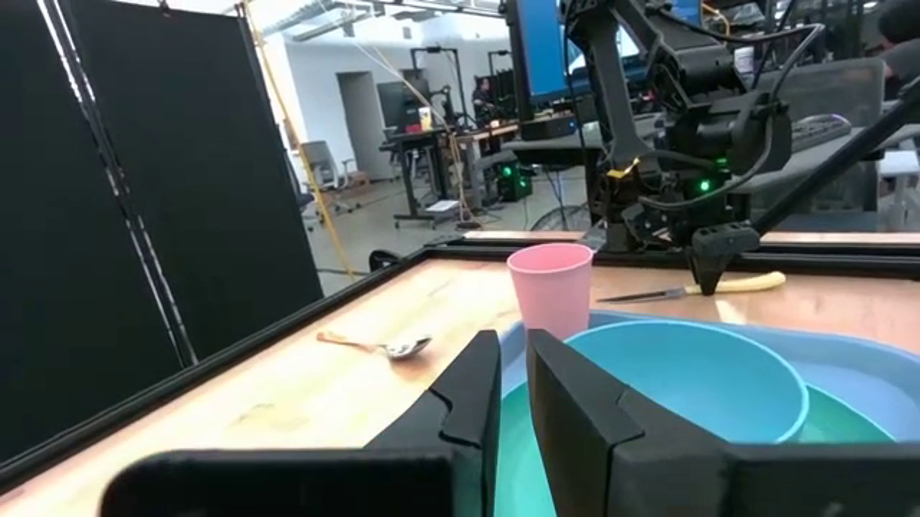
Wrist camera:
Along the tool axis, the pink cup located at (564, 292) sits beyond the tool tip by 302mm.
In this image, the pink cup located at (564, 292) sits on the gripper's right.
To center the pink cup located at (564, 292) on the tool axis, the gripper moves 82mm to the right and 118mm down.
